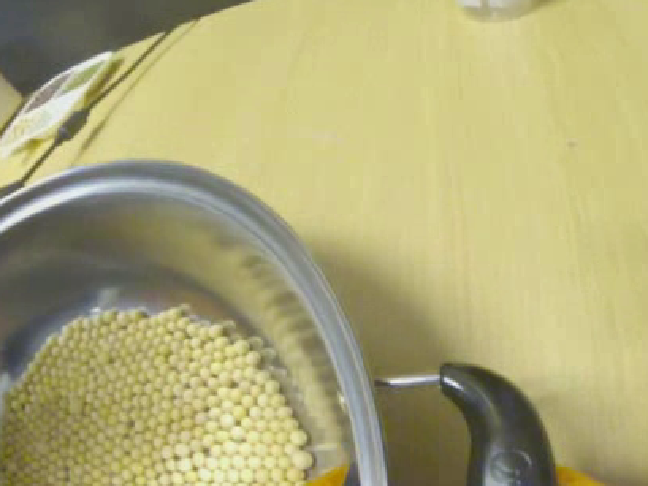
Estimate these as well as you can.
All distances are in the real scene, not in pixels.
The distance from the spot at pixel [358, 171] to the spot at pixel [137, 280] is 144 mm.
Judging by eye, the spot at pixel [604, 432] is 159 mm from the camera.
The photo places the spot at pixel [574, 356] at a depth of 184 mm.
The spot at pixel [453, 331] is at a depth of 215 mm.
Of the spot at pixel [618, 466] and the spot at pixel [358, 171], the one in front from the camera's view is the spot at pixel [618, 466].
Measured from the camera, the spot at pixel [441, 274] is 235 mm away.
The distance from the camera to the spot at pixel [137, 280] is 244 mm.
